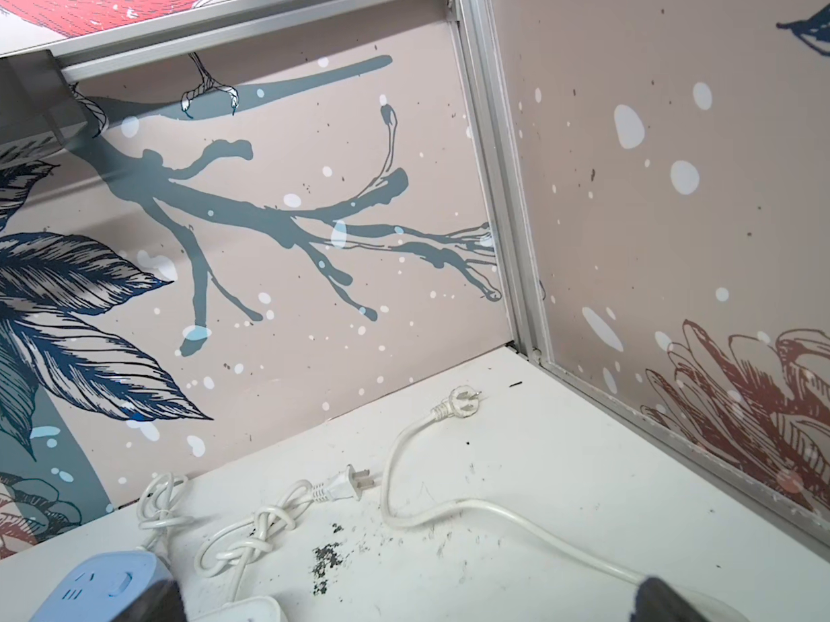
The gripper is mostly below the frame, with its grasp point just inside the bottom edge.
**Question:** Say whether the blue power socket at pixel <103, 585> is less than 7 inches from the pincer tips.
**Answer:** No.

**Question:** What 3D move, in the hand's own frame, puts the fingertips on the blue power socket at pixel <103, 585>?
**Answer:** Left 9.4 inches / down 9.3 inches / forward 7.1 inches.

